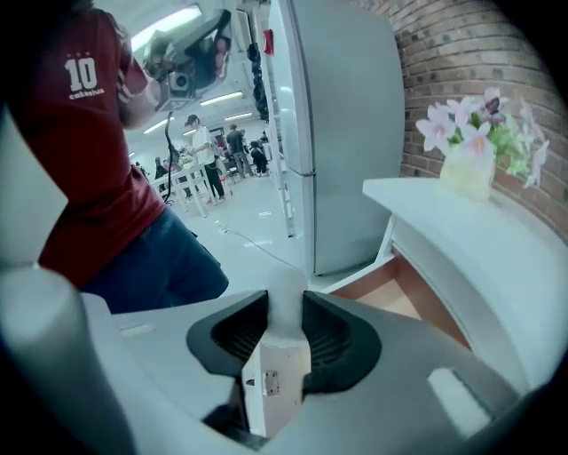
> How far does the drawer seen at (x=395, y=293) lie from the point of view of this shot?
9.3 inches
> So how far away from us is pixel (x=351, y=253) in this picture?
31.6 inches
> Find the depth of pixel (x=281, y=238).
52.5 inches
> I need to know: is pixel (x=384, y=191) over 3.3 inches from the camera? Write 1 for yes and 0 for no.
1
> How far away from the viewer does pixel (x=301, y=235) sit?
30.1 inches
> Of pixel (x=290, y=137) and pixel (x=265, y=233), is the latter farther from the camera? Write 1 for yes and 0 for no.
1
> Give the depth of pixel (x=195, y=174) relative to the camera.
77.4 inches
